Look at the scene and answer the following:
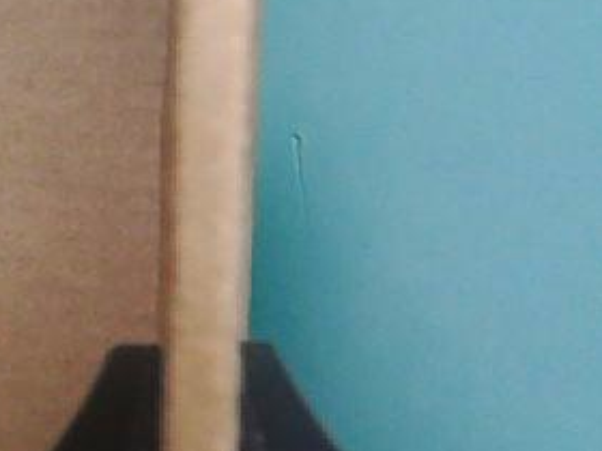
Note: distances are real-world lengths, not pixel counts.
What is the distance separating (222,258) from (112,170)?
8.9 cm

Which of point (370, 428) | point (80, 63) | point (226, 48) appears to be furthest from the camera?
point (370, 428)

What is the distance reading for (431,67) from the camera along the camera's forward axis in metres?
0.319

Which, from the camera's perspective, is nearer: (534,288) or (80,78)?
(80,78)

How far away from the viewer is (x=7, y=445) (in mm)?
176

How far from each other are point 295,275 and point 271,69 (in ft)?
0.207

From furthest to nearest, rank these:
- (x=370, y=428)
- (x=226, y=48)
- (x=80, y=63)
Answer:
(x=370, y=428) → (x=80, y=63) → (x=226, y=48)

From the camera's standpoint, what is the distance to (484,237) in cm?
30.9

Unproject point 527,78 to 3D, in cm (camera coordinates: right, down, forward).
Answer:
(6.6, -4.3, 31.7)

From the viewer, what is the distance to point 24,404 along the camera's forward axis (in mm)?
176

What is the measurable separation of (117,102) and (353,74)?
0.156 m

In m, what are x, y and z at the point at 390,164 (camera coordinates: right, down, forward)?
(0.026, -0.018, 0.314)

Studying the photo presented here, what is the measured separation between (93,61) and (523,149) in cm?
17.2

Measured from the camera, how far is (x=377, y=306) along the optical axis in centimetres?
30.6

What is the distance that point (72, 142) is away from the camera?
0.173 meters

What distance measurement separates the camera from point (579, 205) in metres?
0.310

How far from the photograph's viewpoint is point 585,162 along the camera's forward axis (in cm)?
31.2

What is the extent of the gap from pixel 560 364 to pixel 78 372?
0.165 meters

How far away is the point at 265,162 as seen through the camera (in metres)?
0.315

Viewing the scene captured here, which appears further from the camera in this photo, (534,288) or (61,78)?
(534,288)

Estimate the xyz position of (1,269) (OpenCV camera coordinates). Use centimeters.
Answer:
(-5.0, 0.8, 17.4)

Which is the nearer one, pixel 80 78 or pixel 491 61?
pixel 80 78

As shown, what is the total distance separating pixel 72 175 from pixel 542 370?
171 millimetres
